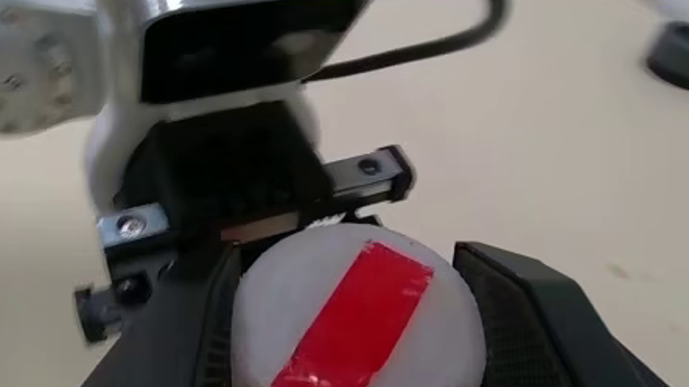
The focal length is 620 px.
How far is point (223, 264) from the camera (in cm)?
8.9
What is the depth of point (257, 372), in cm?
8.3
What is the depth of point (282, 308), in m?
0.089
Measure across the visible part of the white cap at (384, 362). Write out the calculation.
True size ≈ 3.5 cm
Endpoints: (234, 362), (484, 362)
Apparent size = 484 − 234 = 250 px
